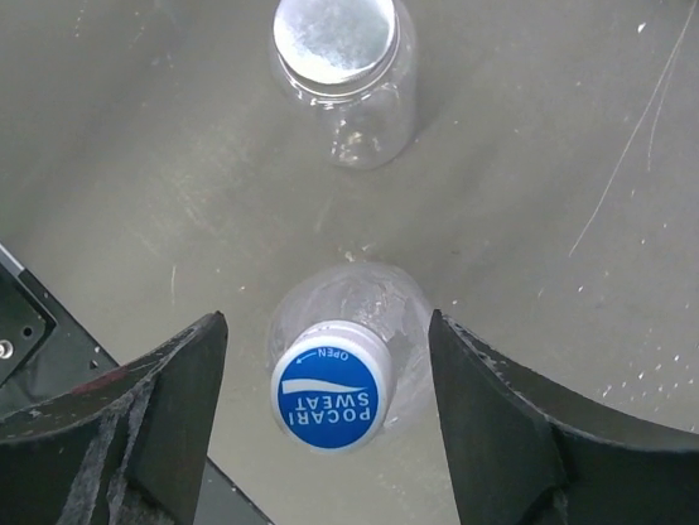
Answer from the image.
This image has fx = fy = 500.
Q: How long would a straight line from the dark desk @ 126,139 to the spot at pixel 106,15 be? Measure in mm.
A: 95
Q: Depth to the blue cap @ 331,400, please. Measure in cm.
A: 11.6
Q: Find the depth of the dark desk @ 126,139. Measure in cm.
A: 35.1
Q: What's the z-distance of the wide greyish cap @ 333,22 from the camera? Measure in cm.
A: 20.3
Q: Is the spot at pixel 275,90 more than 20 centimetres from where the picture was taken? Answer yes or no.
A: yes
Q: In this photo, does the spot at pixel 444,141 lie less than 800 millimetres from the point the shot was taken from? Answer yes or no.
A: yes
